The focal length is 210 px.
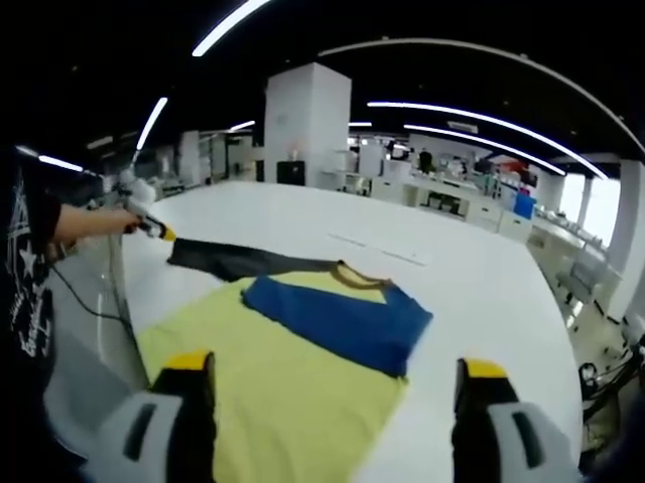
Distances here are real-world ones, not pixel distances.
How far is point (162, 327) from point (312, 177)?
2836mm

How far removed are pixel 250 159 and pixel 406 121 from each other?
4.740 m

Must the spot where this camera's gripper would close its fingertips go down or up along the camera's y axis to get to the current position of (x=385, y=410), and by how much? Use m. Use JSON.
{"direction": "down", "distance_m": 0.115}

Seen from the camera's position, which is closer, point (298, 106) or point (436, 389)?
point (436, 389)

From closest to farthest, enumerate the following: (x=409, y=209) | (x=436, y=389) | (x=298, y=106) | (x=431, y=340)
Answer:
1. (x=436, y=389)
2. (x=431, y=340)
3. (x=409, y=209)
4. (x=298, y=106)

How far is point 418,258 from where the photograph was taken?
53.6cm

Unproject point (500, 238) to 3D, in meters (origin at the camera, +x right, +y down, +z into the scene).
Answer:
(0.785, -0.101, 0.762)

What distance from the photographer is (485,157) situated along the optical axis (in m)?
4.651

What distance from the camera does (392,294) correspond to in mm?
387

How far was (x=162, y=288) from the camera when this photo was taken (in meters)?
0.352

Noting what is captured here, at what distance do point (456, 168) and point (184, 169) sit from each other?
7.095 metres

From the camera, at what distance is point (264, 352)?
0.259m

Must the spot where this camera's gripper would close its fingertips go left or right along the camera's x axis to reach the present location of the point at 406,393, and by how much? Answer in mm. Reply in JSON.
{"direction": "right", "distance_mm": 79}

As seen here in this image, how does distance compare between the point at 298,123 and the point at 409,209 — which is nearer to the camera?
the point at 409,209

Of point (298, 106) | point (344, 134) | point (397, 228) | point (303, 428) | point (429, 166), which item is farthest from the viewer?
point (429, 166)

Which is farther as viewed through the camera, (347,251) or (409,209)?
(409,209)

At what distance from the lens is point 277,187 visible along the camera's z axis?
140.3 centimetres

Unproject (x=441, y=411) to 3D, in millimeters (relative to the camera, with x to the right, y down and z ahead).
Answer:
(131, 181, 181)

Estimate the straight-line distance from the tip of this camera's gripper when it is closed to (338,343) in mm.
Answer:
164

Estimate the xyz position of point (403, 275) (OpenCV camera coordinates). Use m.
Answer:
(0.160, 0.033, 0.458)

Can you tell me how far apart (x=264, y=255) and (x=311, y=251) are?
0.125m

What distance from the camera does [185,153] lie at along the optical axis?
157.62 inches

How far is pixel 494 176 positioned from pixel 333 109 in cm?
440.1

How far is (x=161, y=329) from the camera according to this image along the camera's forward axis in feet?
0.843

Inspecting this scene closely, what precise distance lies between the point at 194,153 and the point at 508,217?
6488 mm

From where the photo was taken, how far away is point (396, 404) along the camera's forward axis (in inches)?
7.82

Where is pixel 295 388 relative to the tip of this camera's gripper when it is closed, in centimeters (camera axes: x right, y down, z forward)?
(-5.4, 9.6, 8.8)
